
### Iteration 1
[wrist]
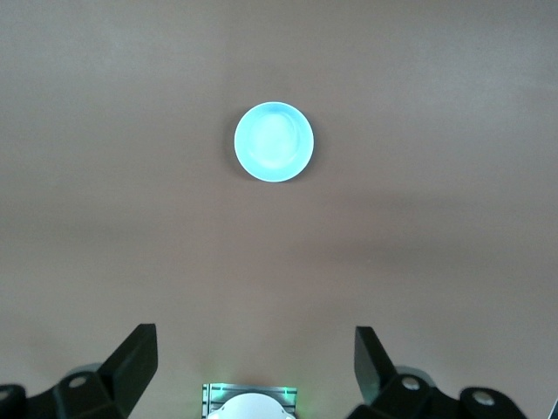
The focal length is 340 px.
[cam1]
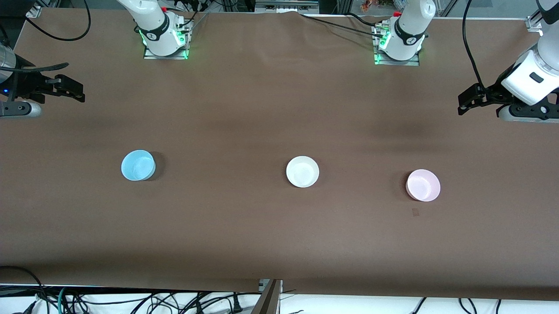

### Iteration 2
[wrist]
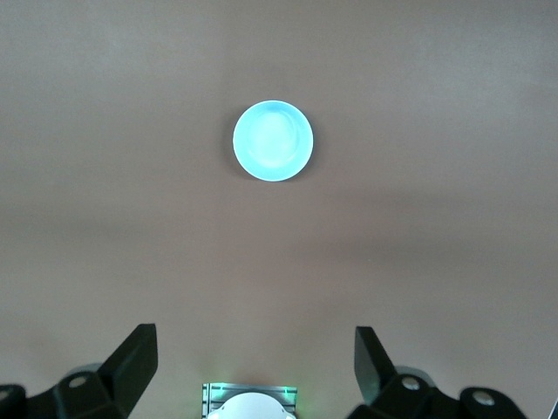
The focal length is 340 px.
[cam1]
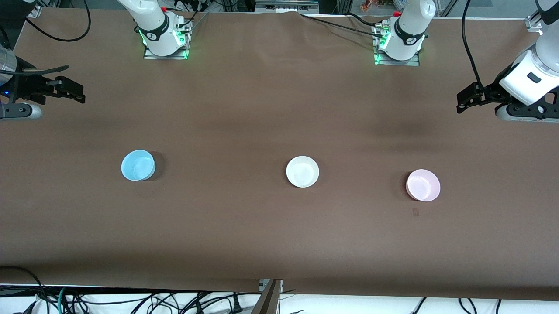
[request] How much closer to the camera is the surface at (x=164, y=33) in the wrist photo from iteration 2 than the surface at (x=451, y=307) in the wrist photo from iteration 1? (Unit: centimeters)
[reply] 16.2 cm
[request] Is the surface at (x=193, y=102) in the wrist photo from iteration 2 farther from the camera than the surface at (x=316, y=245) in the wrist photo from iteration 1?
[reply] no
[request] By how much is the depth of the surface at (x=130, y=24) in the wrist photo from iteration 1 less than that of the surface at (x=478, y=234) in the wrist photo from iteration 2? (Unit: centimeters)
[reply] 11.6 cm
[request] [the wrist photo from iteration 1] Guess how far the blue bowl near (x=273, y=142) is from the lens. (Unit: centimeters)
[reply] approx. 55.3 cm
